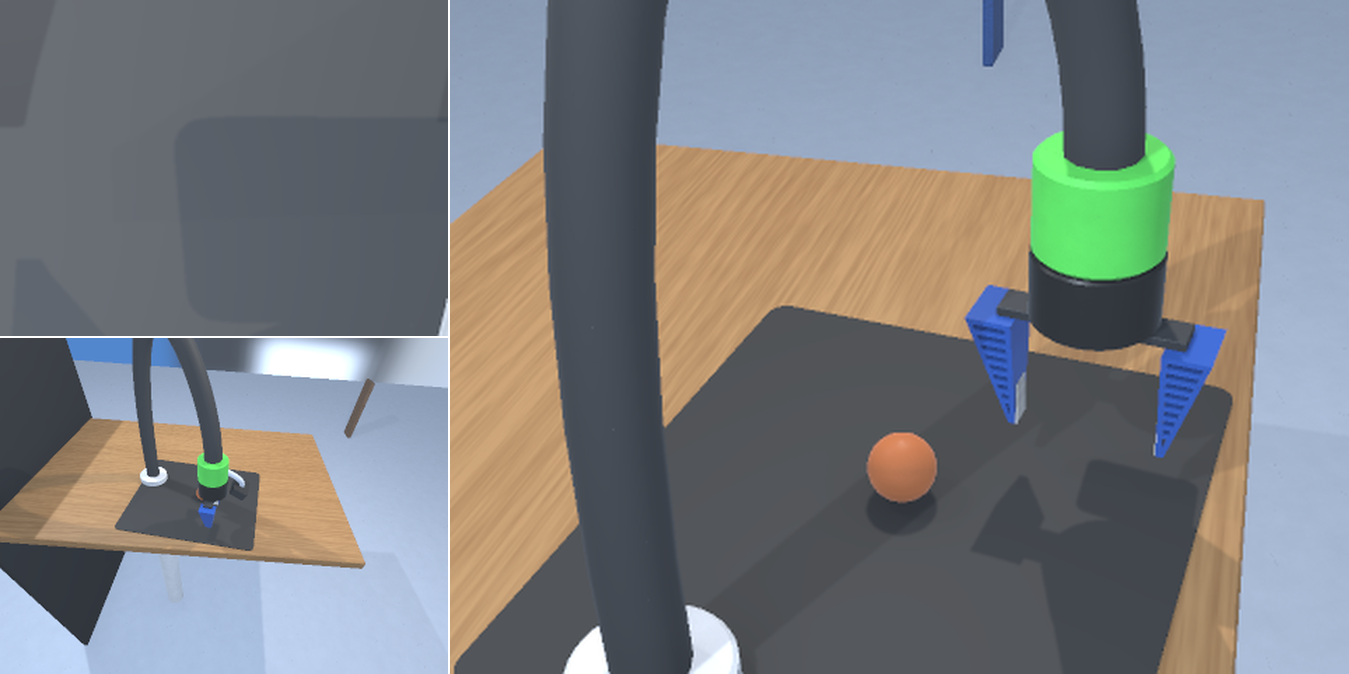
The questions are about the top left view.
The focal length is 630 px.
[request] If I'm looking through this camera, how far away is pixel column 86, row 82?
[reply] ~0.130 meters
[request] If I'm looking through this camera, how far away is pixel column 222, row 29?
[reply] ~0.130 meters
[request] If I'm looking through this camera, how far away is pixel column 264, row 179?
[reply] ~0.143 meters
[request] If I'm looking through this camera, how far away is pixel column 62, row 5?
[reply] ~0.124 meters
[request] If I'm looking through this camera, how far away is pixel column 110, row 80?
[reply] ~0.130 meters
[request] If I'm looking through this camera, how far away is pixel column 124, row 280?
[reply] ~0.147 meters
